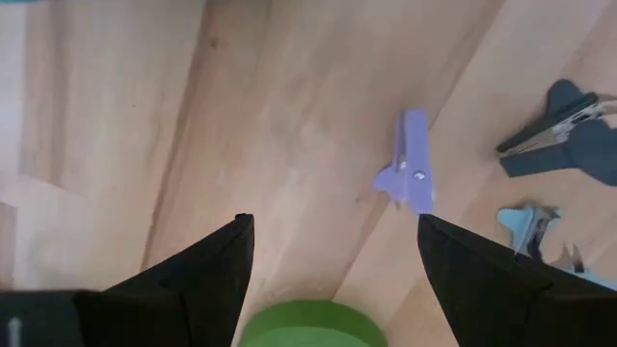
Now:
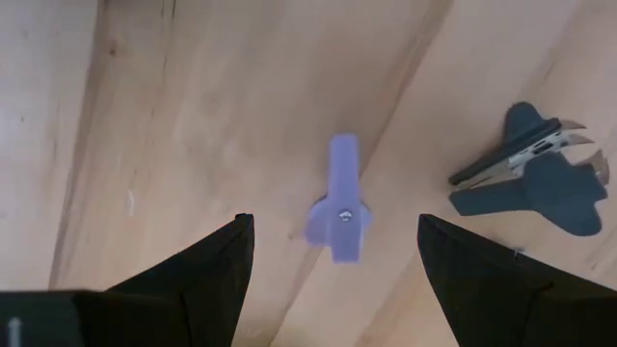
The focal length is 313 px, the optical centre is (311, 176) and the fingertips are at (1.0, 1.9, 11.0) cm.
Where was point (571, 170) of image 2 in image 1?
[612, 133]
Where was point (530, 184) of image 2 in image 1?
[574, 147]
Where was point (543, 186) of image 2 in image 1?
[586, 148]
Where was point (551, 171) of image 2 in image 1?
[594, 134]
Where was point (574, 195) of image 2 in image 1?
[614, 153]
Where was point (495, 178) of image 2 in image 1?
[540, 144]
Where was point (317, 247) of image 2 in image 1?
[379, 209]
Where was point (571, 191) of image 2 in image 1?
[612, 151]
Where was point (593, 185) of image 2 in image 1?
out of view
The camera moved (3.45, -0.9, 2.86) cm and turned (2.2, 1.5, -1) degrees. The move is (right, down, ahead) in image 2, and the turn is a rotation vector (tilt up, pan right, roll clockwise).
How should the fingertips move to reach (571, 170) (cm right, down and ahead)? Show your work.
Match in image 1: (612, 133)
Lens distortion: small
Without the rotation = (612, 133) rotated by (-2.2, -1.5, 1) degrees = (596, 151)
Parallax in x = 596 - 571 = 25 px
Pixels from centre = 596 - 311 = 285 px
Depth = (focal length * move right - pixels from centre * move ahead) / parallax = (313 * 3.45 - 285 * 2.86) / 25 = (1079.85 - 815.1) / 25 = 264.75 / 25 = 10.6 cm
Right of the camera = (x - centre x) * depth / focal length = (571 - 311) * 10.6 / 313 = 8.8 cm
Down from the camera = (y - centre y) * depth / focal length = (170 - 176) * 10.6 / 313 = -0.2 cm
Offset = (right, down, depth) - fingertips = (8.8, -0.2, 10.6) - (1.0, 1.9, 11.0) = (7.8, -2.1, -0.4) cm
If I closed now, would that point be between the fingertips? no
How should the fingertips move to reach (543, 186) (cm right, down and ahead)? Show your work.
Match in image 1: (586, 148)
Lens distortion: small, but the shift is too small to rely on once the turn is undone
Depth ~ 11.0 cm
Right of the camera ~ 8.3 cm
Down from the camera ~ 0.3 cm
Offset = (right, down, depth) - fingertips = (8.3, 0.3, 11.0) - (1.0, 1.9, 11.0) = (7.3, -1.6, 0.0) cm
If I closed now, would that point be between the fingertips? no
